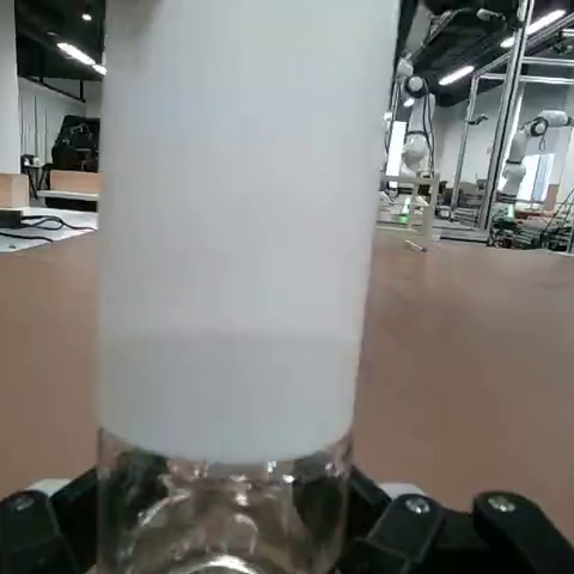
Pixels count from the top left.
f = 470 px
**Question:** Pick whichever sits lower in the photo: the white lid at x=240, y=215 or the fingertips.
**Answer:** the fingertips

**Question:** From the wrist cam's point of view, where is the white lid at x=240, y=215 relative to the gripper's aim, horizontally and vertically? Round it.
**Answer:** 0 in to the right, then 3 in up

